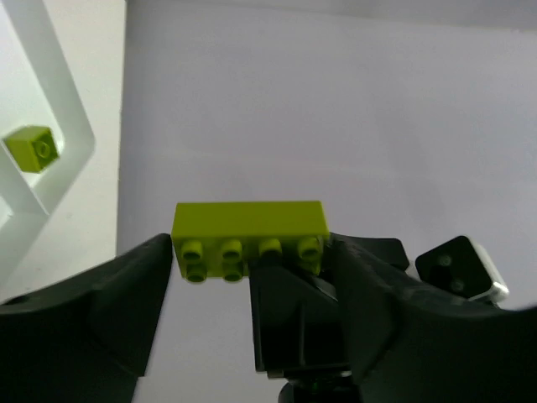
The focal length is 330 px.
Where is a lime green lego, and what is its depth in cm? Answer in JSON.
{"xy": [216, 237], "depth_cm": 12.4}
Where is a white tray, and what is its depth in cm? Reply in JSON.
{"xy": [38, 91], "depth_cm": 30.8}
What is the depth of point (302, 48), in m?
0.534
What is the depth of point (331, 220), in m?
0.566
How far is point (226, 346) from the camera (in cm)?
59.6
